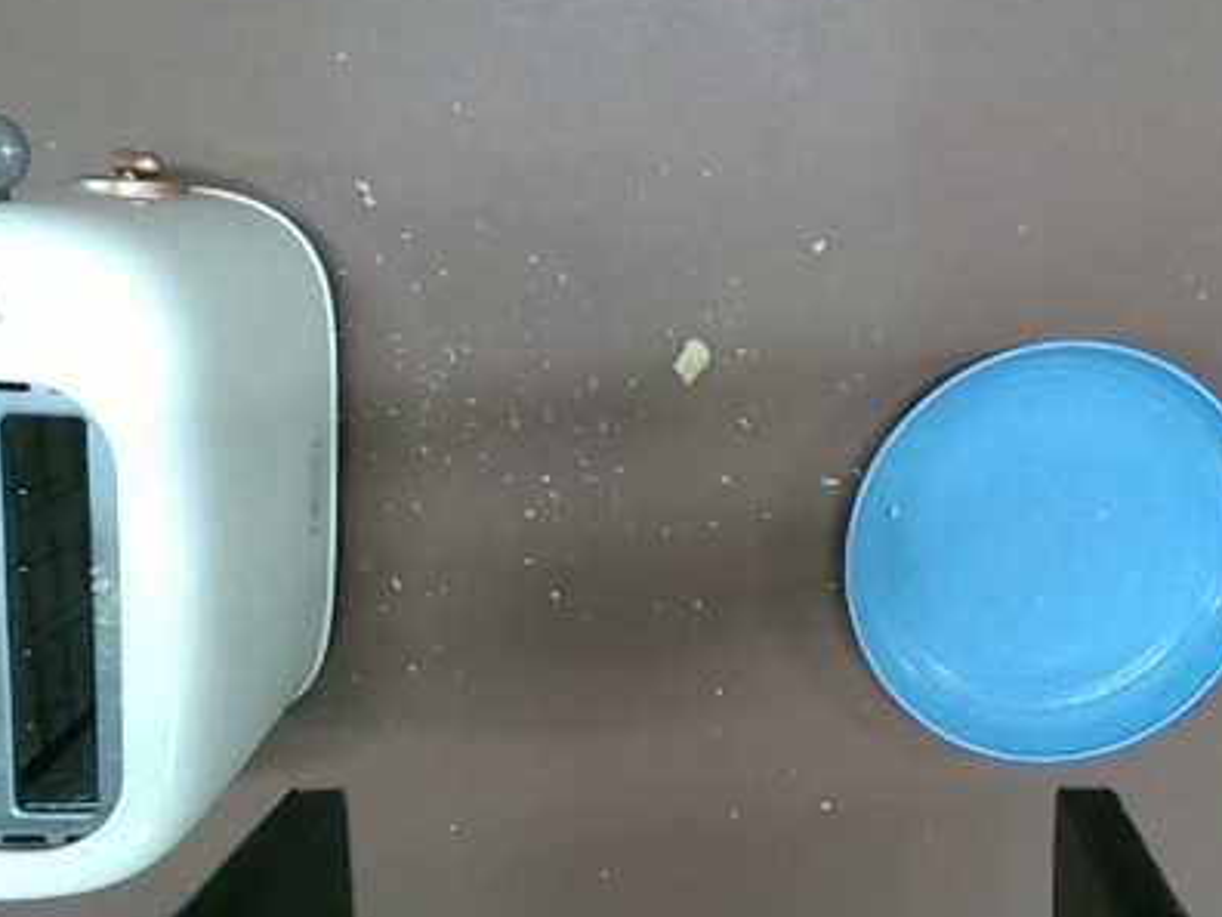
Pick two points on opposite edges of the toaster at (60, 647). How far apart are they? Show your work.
True size ≈ 22.2 cm
Edge pixels: (60, 192), (60, 893)
Size in pixels = 893 − 192 = 701 px
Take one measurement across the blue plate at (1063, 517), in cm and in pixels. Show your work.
True size ≈ 19.7 cm
Edge pixels: (1058, 344), (1058, 761)
Size in pixels = 761 − 344 = 417 px
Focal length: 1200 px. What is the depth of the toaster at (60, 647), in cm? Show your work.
Distance = focal length × true size / size in pixels = 1200 × 22.2 / 701 = 38.0 cm
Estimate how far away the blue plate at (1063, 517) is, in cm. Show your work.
Distance = focal length × true size / size in pixels = 1200 × 19.7 / 417 = 56.7 cm
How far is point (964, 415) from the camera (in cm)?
54.2
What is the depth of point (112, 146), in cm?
49.5
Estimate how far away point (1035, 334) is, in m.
0.547
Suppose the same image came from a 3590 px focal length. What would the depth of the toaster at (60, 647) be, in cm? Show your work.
Distance = focal length × true size / size in pixels = 3590 × 22.2 / 701 = 113.7 cm
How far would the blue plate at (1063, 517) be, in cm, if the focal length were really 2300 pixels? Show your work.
Distance = focal length × true size / size in pixels = 2300 × 19.7 / 417 = 108.7 cm
